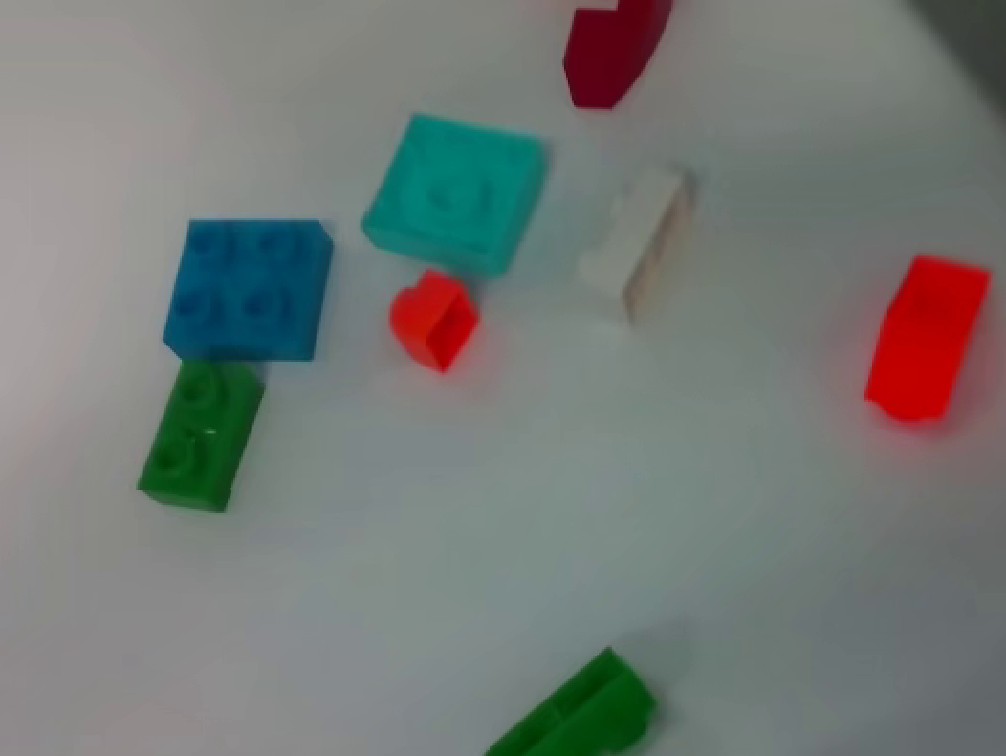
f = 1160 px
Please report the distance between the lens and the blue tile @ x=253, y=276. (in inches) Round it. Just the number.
10
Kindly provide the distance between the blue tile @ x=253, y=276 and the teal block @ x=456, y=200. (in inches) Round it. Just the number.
2
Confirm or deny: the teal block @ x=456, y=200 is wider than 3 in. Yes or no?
no
